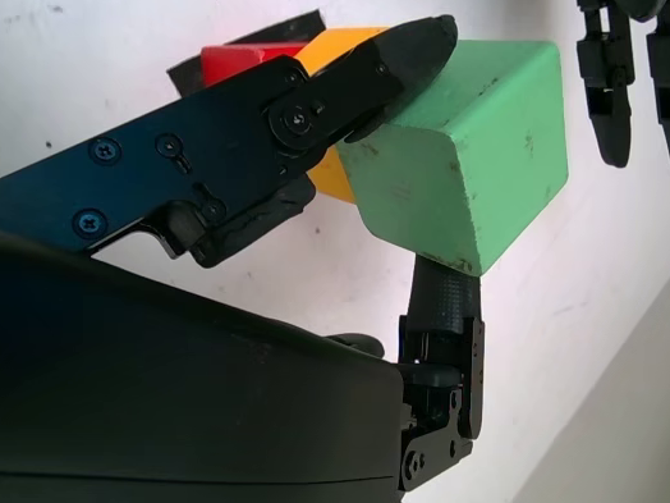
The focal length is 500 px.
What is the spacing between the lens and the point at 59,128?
0.621 ft

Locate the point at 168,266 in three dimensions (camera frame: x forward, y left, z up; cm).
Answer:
(23.4, 7.6, -0.7)

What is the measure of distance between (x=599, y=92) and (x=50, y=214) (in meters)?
0.333

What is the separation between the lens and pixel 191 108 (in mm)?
81

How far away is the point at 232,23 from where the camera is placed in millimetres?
220

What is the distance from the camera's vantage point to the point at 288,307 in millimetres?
290

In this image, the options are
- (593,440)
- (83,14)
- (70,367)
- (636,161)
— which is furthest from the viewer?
(593,440)

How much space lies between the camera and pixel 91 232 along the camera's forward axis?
73mm

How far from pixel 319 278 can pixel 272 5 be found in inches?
5.81

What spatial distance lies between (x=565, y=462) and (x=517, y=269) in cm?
42.6

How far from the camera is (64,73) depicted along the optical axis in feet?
0.608

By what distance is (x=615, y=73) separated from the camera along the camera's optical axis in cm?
29.6

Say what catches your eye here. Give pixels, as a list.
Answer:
- green block (477, 151)

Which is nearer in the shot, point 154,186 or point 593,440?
point 154,186

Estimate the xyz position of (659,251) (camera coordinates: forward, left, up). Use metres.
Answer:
(0.767, -0.514, 0.000)

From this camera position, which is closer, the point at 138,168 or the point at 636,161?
the point at 138,168

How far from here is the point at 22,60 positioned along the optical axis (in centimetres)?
17.6

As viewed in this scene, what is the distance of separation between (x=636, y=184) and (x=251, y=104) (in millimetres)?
663
